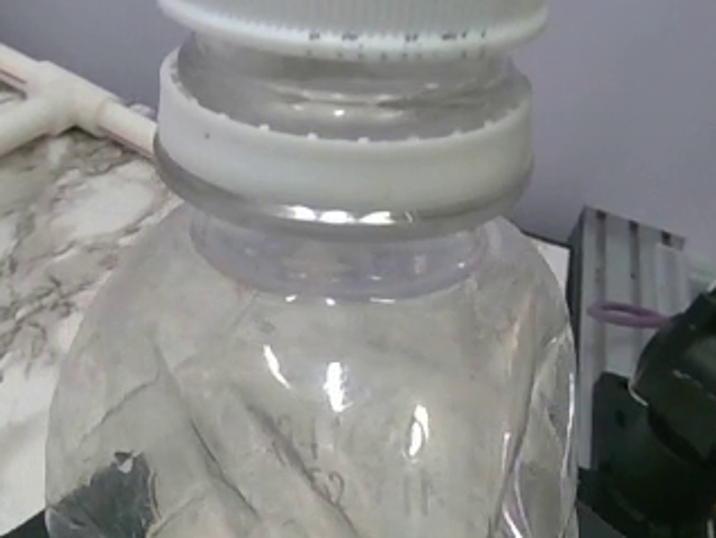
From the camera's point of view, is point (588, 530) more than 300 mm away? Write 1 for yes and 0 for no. 0
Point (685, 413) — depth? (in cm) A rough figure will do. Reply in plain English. The depth of point (685, 413) is 44 cm.
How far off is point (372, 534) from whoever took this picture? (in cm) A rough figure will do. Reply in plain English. Point (372, 534) is at a depth of 7 cm.
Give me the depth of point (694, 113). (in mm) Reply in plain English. Point (694, 113) lies at roughly 698 mm from the camera.
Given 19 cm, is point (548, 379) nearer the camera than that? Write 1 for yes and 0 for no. 1
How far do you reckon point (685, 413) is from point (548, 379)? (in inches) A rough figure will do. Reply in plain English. In the real scene, point (685, 413) and point (548, 379) are separated by 15 in, point to point.
